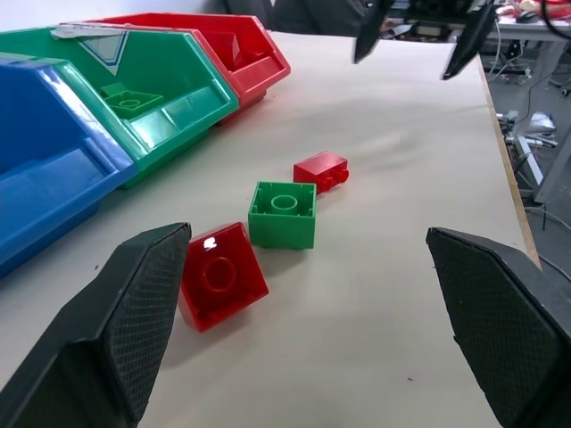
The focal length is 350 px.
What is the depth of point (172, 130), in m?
0.23
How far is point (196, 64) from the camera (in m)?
0.29
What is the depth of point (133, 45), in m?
0.30
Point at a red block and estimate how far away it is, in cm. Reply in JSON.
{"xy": [223, 278], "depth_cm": 13.9}
